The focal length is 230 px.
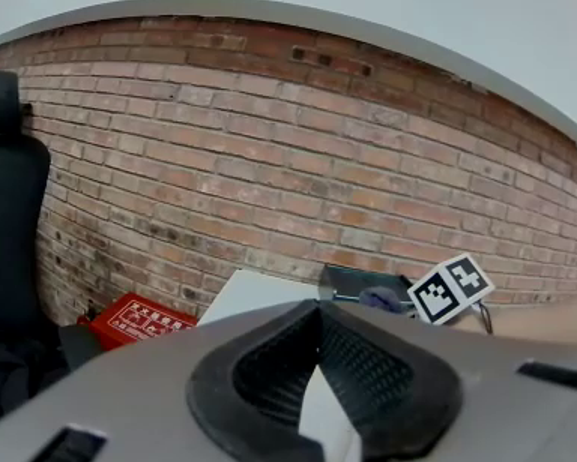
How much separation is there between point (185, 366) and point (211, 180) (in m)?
0.61

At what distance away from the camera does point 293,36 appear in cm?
48.4

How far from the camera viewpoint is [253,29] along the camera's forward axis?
1.599ft

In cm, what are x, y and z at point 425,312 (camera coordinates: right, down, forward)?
(17.5, 11.4, 26.4)

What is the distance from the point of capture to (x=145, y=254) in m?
0.70

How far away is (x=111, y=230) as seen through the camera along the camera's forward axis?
0.69 meters

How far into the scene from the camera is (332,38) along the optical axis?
0.47 metres

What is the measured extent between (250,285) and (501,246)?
31.76 inches

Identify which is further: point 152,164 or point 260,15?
point 152,164

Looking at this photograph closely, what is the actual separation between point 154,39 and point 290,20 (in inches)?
18.11

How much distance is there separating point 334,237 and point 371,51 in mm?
540

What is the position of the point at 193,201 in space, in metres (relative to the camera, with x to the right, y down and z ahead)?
(-0.276, -0.078, 0.635)

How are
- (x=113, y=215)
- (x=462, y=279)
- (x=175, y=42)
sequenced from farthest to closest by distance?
1. (x=113, y=215)
2. (x=175, y=42)
3. (x=462, y=279)

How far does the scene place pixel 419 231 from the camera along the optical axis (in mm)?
594

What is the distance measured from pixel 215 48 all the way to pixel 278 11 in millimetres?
227

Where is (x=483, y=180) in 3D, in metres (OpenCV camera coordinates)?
(0.591, -0.133, 0.533)

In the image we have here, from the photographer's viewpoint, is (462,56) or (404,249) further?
(404,249)

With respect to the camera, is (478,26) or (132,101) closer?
(478,26)

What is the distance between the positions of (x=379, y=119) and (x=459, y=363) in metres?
0.61

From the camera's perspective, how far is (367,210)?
1.945 ft

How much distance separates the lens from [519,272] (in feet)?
1.96

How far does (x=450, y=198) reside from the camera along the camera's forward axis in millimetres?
559

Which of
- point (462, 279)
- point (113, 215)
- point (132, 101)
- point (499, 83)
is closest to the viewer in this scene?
point (462, 279)
